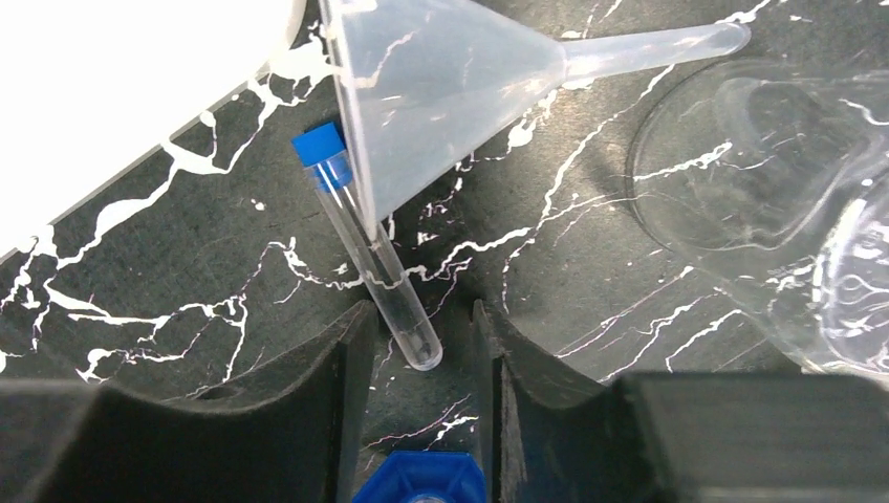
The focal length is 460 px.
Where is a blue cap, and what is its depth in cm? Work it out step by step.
Position in the image: (319, 146)
Edge pixels: (298, 154), (339, 135)
Size in pixels = √((339 - 298)² + (154 - 135)²) = 45 px
Physical size ≈ 1.3 cm
Distance from the camera = focal length · physical size / size in pixels = 460 · 1.3 / 45 = 13.3 cm
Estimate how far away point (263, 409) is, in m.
0.059
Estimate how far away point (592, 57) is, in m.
0.119
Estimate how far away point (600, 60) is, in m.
0.120
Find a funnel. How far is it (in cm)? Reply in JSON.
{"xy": [446, 68], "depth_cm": 12.1}
